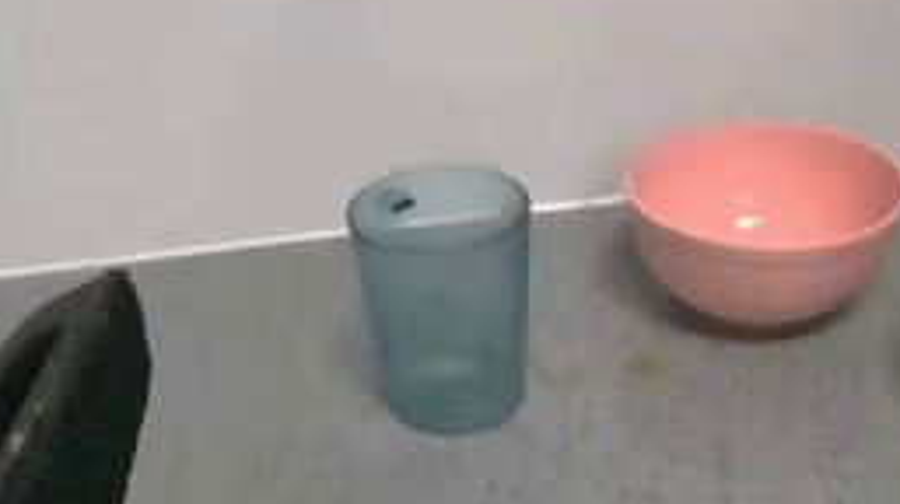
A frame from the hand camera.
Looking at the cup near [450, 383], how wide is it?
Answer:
75mm.
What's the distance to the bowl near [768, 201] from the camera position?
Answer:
652mm.
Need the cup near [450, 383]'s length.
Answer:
129mm.
